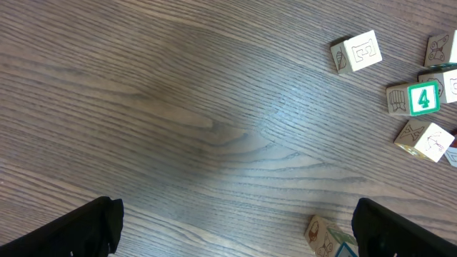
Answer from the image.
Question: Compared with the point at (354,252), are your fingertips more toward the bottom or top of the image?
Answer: The fingertips are closer to the top edge than the point at (354,252).

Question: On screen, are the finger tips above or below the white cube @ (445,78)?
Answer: The finger tips appear below the white cube @ (445,78) in the picture.

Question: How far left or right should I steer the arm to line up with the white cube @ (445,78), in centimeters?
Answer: About 20.8 cm right, I think.

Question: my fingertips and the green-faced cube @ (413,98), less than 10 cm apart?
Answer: no

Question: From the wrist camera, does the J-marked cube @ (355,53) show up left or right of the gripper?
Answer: Right, as far as I can tell.

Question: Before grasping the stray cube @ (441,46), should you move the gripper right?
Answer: yes

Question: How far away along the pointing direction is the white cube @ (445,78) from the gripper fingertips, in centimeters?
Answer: About 15.0 cm along the axis.

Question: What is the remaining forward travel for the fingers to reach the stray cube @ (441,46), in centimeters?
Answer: Looks like 17.3 cm.

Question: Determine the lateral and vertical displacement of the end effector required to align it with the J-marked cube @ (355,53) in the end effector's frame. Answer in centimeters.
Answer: Move 11.9 cm right and 4.0 cm up.

